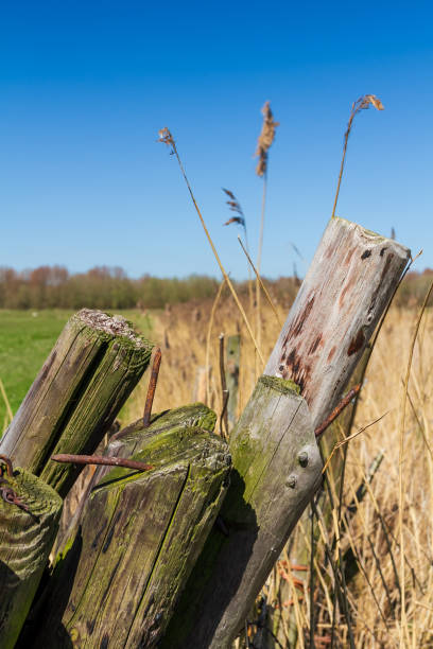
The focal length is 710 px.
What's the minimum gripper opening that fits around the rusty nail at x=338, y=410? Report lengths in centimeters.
1.0 cm
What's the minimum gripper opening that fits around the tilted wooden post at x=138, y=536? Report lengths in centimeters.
14.0 cm
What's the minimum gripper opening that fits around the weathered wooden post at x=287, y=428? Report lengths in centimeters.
10.0 cm
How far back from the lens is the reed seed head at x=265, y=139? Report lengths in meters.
1.813 m
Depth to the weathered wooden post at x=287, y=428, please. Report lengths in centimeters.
89.3 cm
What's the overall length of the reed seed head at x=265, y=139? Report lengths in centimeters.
18.9 cm
